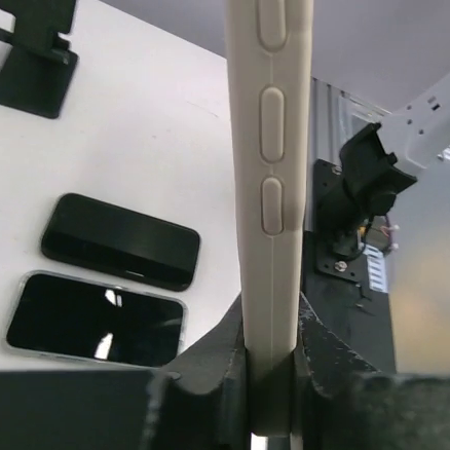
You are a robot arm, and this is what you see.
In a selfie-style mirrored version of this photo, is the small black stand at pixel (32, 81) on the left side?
No
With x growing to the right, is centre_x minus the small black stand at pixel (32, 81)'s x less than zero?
No
